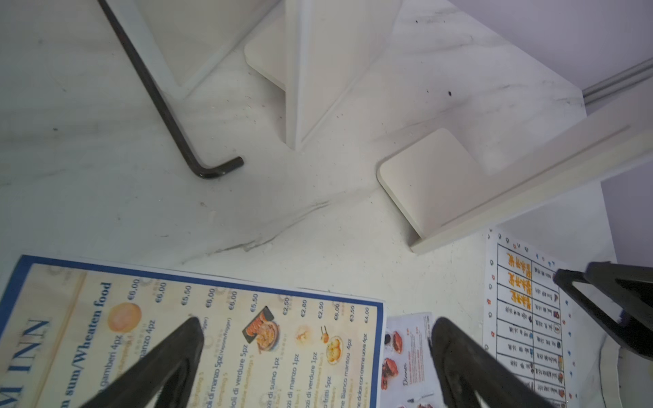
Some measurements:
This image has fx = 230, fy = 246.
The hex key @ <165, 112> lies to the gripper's left.
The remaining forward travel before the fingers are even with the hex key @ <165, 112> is 5.8 in.
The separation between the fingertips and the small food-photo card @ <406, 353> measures 8.1 in.
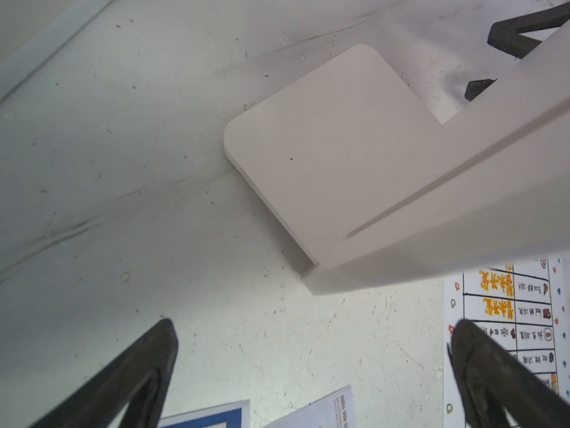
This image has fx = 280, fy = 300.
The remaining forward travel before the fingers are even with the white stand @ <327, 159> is 4.7 in.
